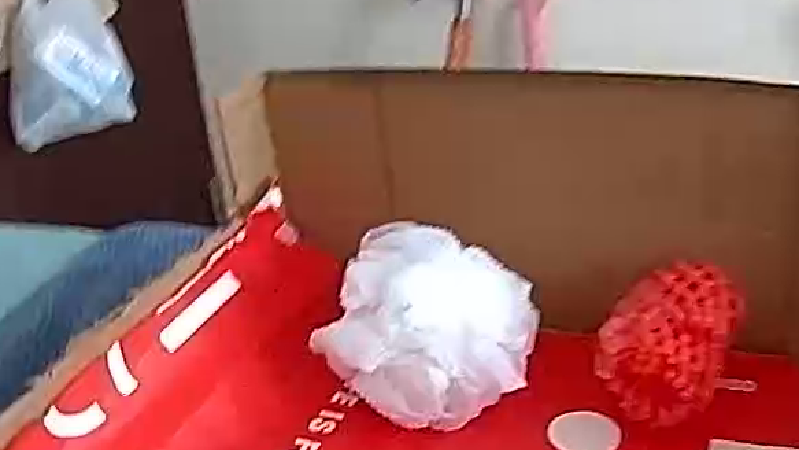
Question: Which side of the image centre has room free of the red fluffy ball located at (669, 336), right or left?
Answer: left

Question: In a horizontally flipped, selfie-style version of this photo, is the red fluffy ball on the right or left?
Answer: left

